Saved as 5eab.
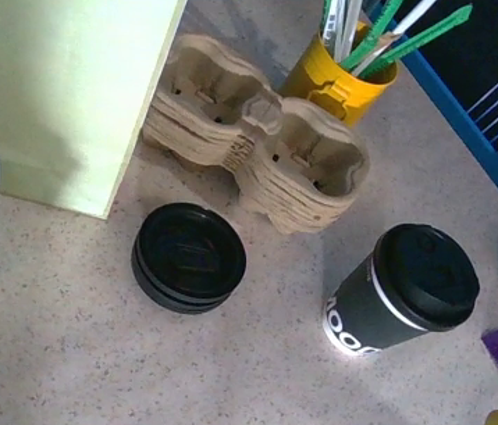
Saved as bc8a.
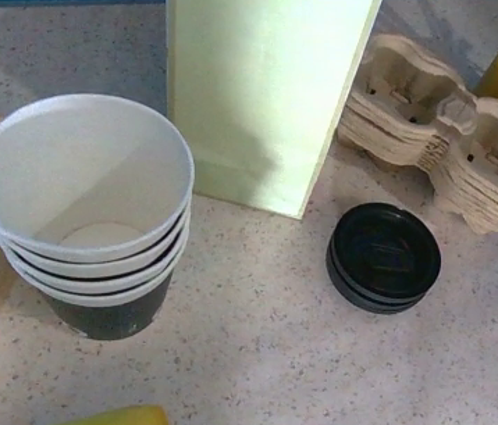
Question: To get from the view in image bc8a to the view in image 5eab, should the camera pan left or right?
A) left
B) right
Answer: B)

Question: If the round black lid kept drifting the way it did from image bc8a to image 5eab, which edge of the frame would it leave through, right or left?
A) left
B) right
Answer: A)

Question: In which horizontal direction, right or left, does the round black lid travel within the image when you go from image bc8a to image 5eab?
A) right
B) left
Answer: B)

